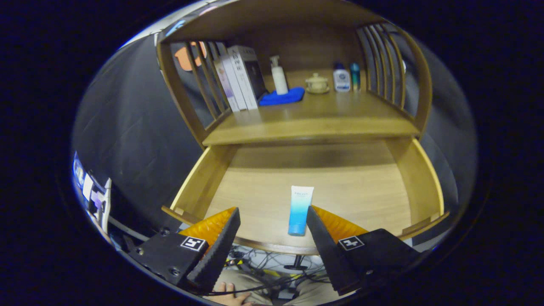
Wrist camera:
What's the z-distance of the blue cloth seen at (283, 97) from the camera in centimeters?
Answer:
I'd say 41.6 centimeters.
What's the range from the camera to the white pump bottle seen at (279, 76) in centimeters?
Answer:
Somewhere near 42.2 centimeters.
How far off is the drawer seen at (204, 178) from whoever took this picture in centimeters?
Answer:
Roughly 29.5 centimeters from the viewpoint.
